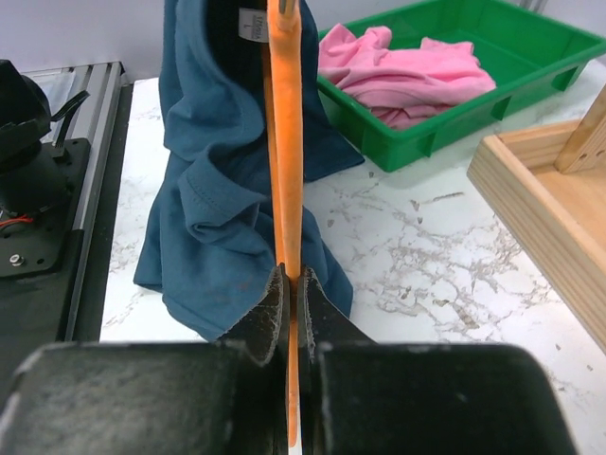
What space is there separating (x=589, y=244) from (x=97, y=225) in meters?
0.451

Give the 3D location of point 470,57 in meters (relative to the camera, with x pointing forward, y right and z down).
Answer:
(0.495, 0.227, -0.230)

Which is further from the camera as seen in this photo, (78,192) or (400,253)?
(78,192)

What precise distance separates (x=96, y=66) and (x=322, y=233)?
0.501m

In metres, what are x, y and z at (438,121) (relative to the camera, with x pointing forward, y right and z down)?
(0.376, 0.140, -0.109)

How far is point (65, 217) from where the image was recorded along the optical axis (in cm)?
37.5

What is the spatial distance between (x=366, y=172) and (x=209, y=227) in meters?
0.249

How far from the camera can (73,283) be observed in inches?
13.39

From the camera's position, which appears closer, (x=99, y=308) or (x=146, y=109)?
(x=99, y=308)

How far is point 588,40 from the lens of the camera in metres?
0.487

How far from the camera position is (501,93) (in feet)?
1.333

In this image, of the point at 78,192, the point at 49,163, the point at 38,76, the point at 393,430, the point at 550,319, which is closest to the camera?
the point at 393,430

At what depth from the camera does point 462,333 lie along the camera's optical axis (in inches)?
11.71

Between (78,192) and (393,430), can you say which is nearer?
(393,430)

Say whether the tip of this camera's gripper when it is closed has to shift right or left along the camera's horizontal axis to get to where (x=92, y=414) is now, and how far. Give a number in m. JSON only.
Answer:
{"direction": "left", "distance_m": 0.016}

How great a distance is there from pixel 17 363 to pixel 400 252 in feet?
1.095

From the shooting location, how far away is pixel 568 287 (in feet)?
0.998

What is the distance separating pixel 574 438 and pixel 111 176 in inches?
19.38

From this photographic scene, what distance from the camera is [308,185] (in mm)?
409

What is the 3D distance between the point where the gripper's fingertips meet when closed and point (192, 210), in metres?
0.087

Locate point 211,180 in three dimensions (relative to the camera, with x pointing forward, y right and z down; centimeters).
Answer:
(20.2, -4.9, -2.6)

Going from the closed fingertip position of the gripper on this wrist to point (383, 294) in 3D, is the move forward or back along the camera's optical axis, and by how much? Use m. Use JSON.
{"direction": "forward", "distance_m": 0.173}

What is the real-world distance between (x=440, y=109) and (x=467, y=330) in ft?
0.819

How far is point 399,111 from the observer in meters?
0.428

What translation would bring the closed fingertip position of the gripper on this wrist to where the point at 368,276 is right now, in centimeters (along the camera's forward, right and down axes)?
(18.5, 6.3, 2.2)

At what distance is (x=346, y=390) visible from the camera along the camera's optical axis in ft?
0.106

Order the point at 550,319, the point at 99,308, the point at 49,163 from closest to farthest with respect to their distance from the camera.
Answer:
the point at 550,319 < the point at 99,308 < the point at 49,163
